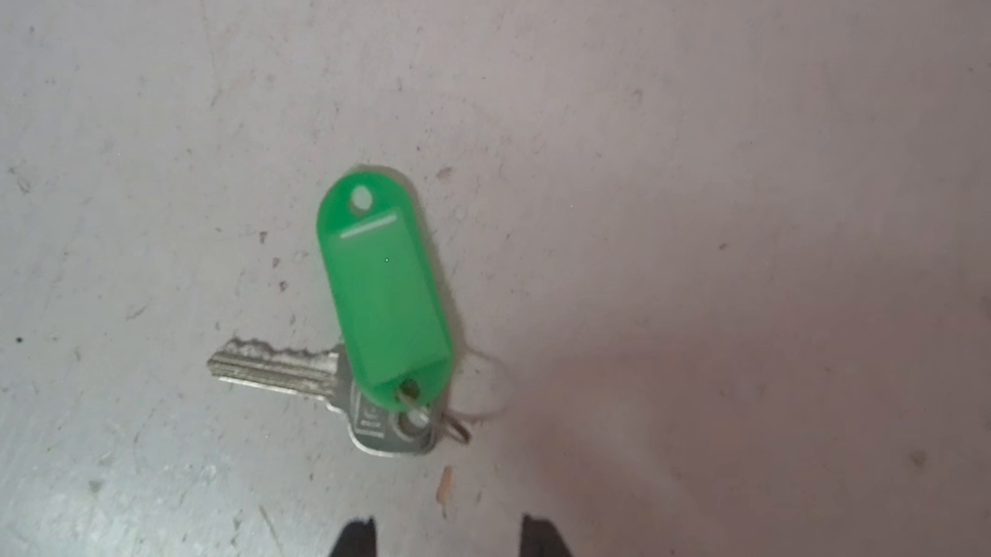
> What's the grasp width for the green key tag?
22 millimetres, roughly.
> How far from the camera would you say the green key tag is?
About 134 millimetres.
